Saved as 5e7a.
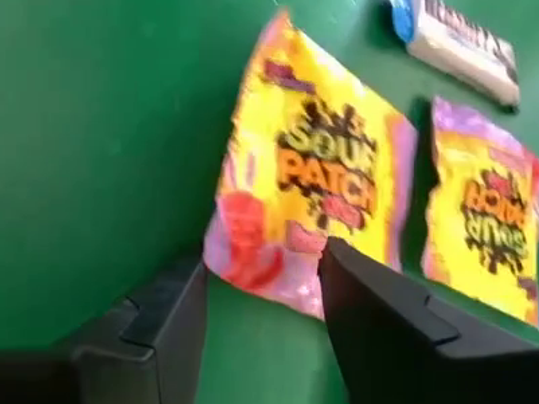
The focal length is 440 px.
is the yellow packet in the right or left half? Right.
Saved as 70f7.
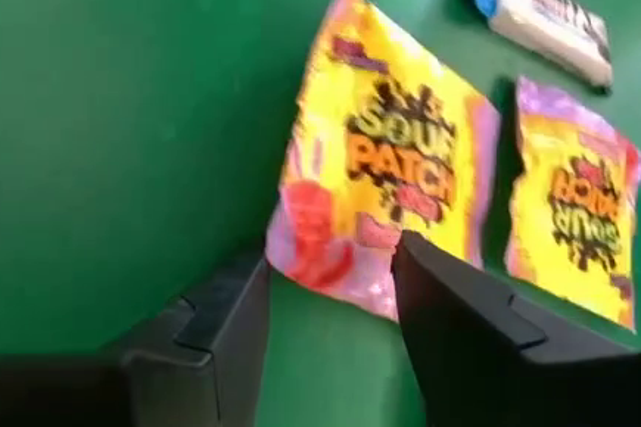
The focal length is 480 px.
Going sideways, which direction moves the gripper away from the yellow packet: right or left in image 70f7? Left.
